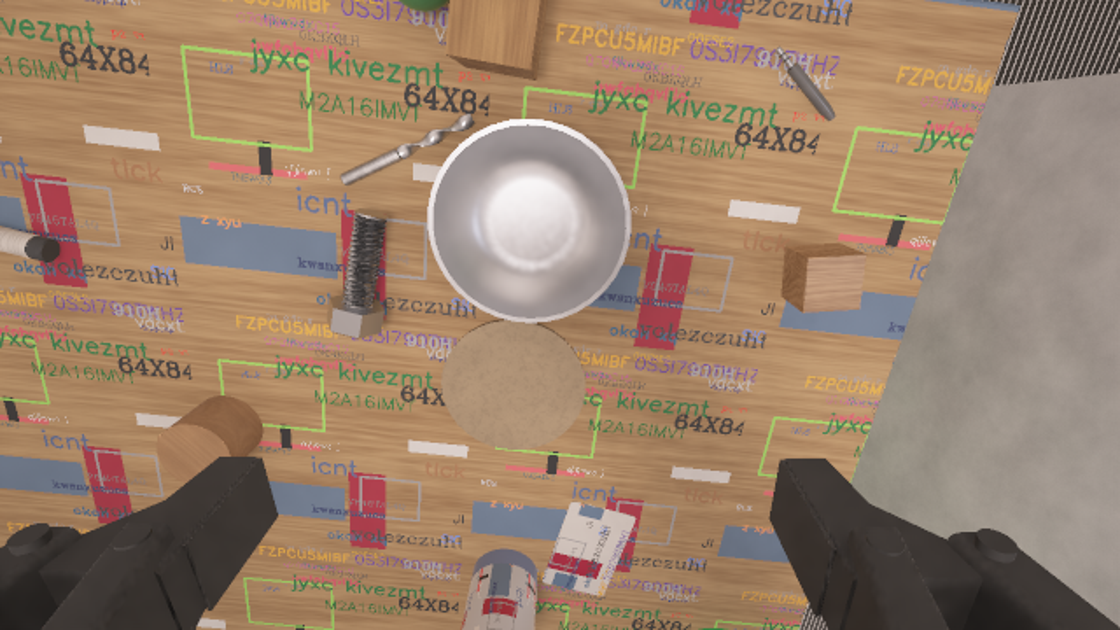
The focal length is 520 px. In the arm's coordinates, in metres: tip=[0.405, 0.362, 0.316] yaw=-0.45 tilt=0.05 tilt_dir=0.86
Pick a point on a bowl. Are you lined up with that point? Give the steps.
Bowl: pixel (529, 221)
Where the gripper would land: (551, 234)
Offset right in the picture ≈ -0.014 m
Offset up in the picture ≈ 0.009 m
Picture right, in the arm's axes = (cos(yaw), sin(yaw)) = (cos(-0.45), sin(-0.45)) = (0.900, -0.435)
Picture up, in the arm's axes = (-sin(yaw), cos(yaw)) = (0.435, 0.900)
Move = offset right × picture right + offset up × picture up = -0.014 × (0.900, -0.435) + 0.009 × (0.435, 0.900) = (-0.009, 0.014) m
Target = tip + move = (0.405, 0.362) + (-0.009, 0.014) = (0.396, 0.376) m
Length of the move = √((-0.009)² + 0.014²) = 0.017 m
Lined up (within 0.02 m)? 0.017 < 0.02, so yes
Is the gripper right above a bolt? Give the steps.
Bolt: pixel (361, 280)
Where the gripper would land: (551, 234)
Offset right in the picture ≈ -0.118 m
Offset up in the picture ≈ -0.024 m
Picture right, in the arm's axes = (cos(yaw), sin(yaw)) = (cos(-0.45), sin(-0.45)) = (0.900, -0.435)
Picture up, in the arm's axes = (-sin(yaw), cos(yaw)) = (0.435, 0.900)
Move = offset right × picture right + offset up × picture up = -0.118 × (0.900, -0.435) + (-0.024) × (0.435, 0.900) = (-0.117, 0.030) m
Target = tip + move = (0.405, 0.362) + (-0.117, 0.030) = (0.288, 0.392) m
Length of the move = √((-0.117)² + 0.030²) = 0.121 m
Lined up (within 0.02 m)? 0.121 ≥ 0.02, so no
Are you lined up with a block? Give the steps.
Block: pixel (497, 35)
Where the gripper would land: (551, 234)
Offset right in the picture ≈ -0.022 m
Offset up in the picture ≈ 0.106 m
Picture right, in the arm's axes = (cos(yaw), sin(yaw)) = (cos(-0.45), sin(-0.45)) = (0.900, -0.435)
Picture up, in the arm's axes = (-sin(yaw), cos(yaw)) = (0.435, 0.900)
Move = offset right × picture right + offset up × picture up = -0.022 × (0.900, -0.435) + 0.106 × (0.435, 0.900) = (0.026, 0.105) m
Target = tip + move = (0.405, 0.362) + (0.026, 0.105) = (0.431, 0.467) m
Length of the move = √(0.026² + 0.105²) = 0.108 m
Lined up (within 0.02 m)? 0.108 ≥ 0.02, so no
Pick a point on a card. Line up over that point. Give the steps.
Card: pixel (588, 548)
Where the gripper would land: (551, 234)
Offset right in the picture ≈ 0.026 m
Offset up in the picture ≈ -0.256 m
Picture right, in the arm's axes = (cos(yaw), sin(yaw)) = (cos(-0.45), sin(-0.45)) = (0.900, -0.435)
Picture up, in the arm's axes = (-sin(yaw), cos(yaw)) = (0.435, 0.900)
Move = offset right × picture right + offset up × picture up = 0.026 × (0.900, -0.435) + (-0.256) × (0.435, 0.900) = (-0.088, -0.242) m
Target = tip + move = (0.405, 0.362) + (-0.088, -0.242) = (0.317, 0.120) m
Length of the move = √((-0.088)² + (-0.242)²) = 0.258 m
Lined up before moving (within 0.02 m)? 0.258 ≥ 0.02, so no
